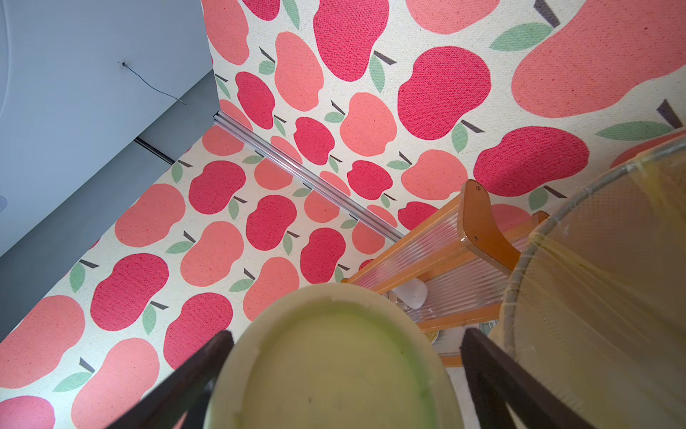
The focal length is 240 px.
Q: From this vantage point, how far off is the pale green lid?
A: 3.3 inches
